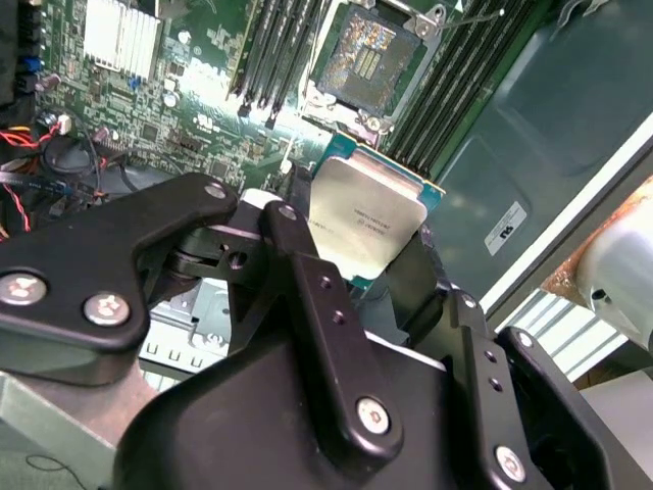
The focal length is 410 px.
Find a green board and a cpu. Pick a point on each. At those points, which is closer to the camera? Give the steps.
Green board: pixel (194, 92), depth ≈ 29.4 cm
Cpu: pixel (369, 208), depth ≈ 14.3 cm
Depths: 14.3 < 29.4
Closer: cpu
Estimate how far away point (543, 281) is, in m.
0.192
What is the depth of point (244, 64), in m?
0.280
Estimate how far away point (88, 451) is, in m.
0.056
